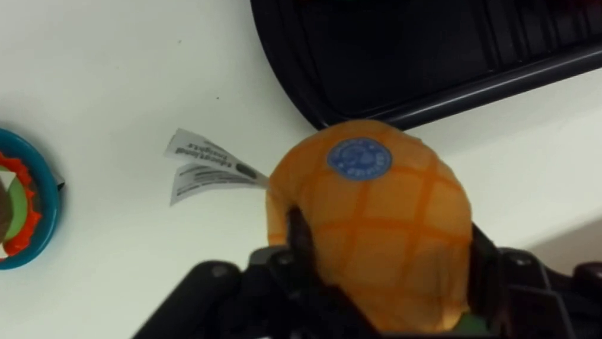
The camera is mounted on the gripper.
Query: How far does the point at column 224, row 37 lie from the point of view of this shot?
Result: 0.276 m, roughly.
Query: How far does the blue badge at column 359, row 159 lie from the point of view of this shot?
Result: 0.153 m, roughly.
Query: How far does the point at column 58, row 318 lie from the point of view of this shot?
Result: 0.303 m, roughly.
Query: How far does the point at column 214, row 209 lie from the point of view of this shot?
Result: 0.288 m, roughly.
